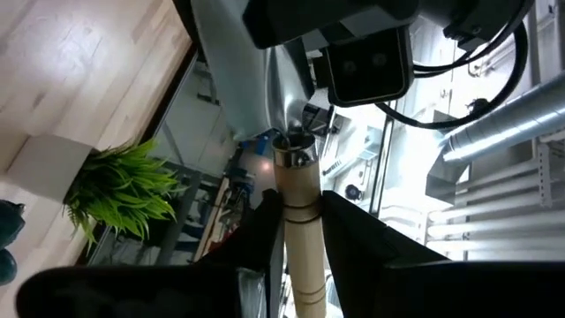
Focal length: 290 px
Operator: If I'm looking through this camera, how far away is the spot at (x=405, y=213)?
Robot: Roughly 2.79 meters.
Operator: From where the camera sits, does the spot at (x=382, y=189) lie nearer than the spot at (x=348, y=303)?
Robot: Nope.
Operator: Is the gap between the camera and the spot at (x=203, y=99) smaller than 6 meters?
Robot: Yep.
